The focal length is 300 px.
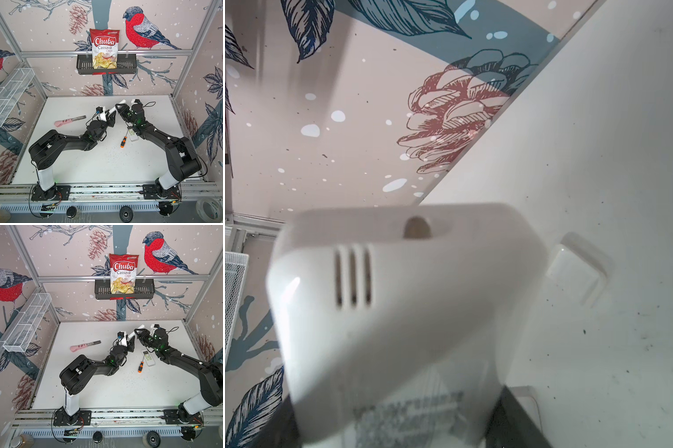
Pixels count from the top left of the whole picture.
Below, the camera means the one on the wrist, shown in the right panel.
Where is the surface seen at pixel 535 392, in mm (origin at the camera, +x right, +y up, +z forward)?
(82, -155, 311)

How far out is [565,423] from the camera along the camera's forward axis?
0.920 ft

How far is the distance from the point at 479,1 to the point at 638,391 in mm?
380

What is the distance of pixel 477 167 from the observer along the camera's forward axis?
464 mm

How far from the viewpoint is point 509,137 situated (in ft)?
1.345

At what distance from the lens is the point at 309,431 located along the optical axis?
63mm

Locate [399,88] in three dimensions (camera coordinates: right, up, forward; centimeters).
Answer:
(-7.5, 18.6, 43.4)

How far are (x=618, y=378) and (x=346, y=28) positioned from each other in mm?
433

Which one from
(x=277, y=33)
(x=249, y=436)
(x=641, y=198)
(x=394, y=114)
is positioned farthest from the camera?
(x=249, y=436)

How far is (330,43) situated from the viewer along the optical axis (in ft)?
1.193

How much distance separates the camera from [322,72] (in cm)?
39.6

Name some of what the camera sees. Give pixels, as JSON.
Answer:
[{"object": "white remote control", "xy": [390, 312]}]

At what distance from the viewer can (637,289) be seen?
255 millimetres

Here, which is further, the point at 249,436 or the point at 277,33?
the point at 249,436

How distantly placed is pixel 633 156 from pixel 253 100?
489 millimetres

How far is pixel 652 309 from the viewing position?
0.800 feet

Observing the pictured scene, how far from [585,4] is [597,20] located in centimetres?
5.4

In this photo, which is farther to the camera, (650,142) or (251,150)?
(251,150)
